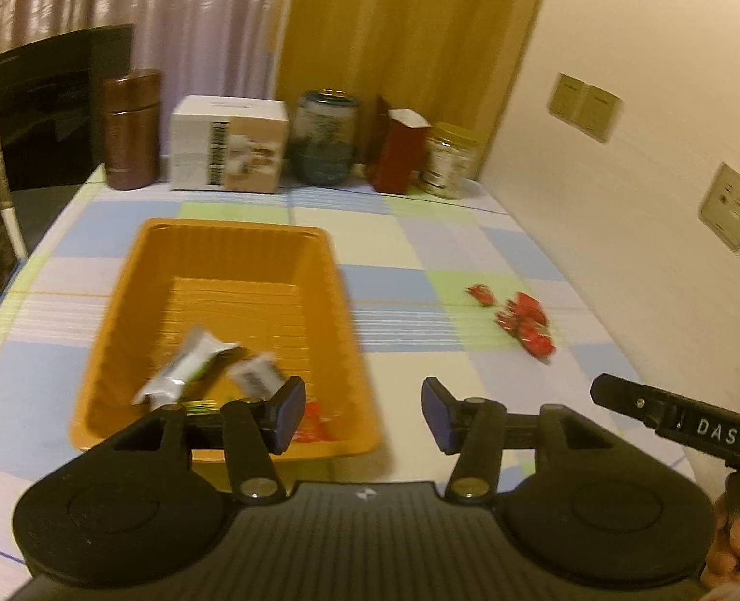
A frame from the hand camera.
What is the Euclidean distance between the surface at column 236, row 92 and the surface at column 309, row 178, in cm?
About 99.8 centimeters.
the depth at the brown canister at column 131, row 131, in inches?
About 17.1 inches.
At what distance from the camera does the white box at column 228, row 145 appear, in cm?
About 49.4 centimeters.
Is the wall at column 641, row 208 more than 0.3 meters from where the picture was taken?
Yes.
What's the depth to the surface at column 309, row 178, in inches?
About 24.1 inches.
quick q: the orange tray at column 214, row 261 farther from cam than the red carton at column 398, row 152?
No.
